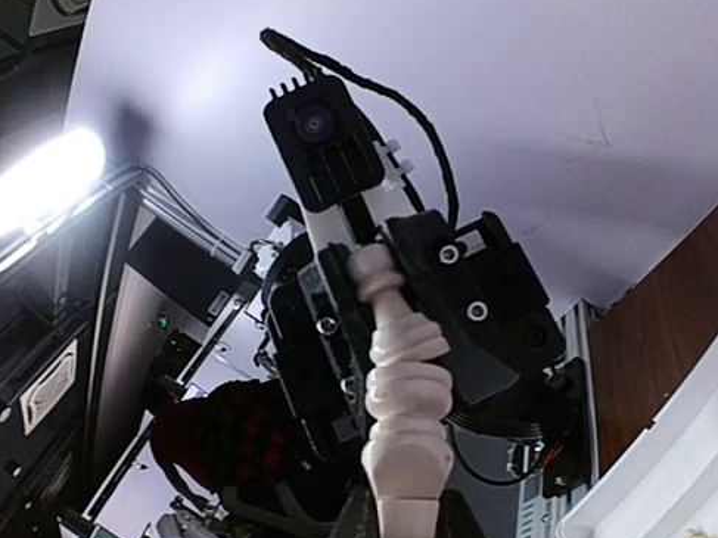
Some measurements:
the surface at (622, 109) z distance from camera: 1.8 ft
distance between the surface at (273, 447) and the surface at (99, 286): 10.6 ft
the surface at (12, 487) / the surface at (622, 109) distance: 17.9 ft
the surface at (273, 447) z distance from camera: 4.5 ft
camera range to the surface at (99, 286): 12.8 ft
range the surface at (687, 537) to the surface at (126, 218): 12.7 ft
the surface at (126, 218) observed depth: 11.6 ft
